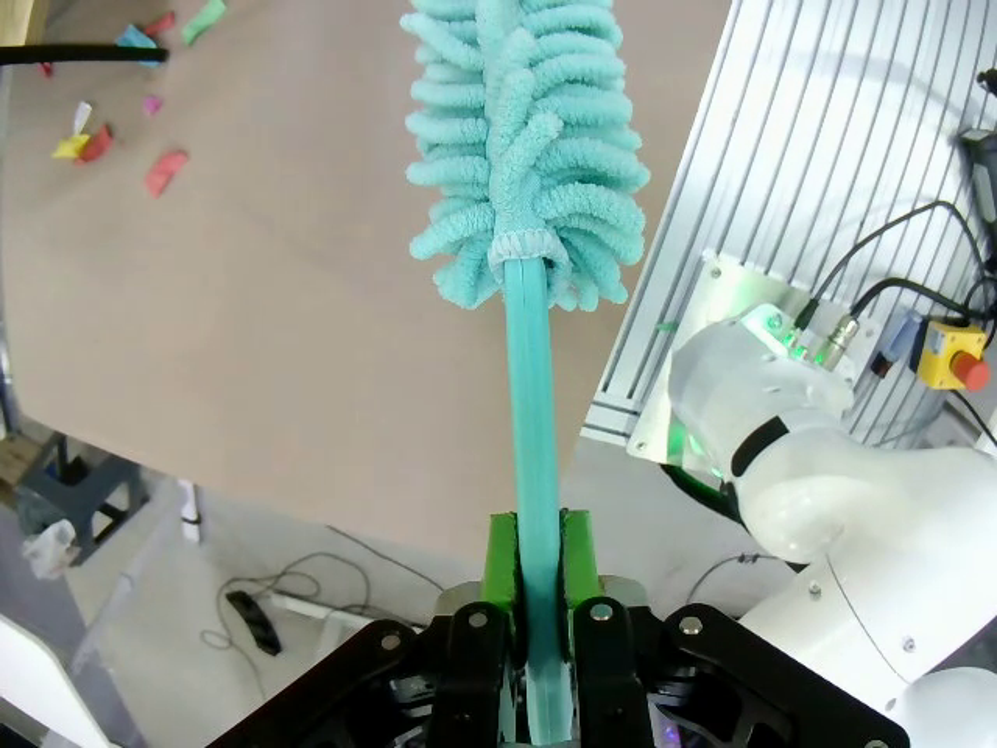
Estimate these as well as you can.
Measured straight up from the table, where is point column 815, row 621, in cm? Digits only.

21.6

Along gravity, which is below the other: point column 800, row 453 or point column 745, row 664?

point column 800, row 453

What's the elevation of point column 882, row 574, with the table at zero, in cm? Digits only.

21.7

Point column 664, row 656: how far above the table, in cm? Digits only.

33.6

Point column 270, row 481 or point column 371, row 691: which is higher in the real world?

point column 371, row 691

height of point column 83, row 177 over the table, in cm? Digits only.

0.0

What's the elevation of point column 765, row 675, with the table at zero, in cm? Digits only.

34.8

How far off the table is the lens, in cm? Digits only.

39.8

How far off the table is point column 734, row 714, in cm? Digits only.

35.0

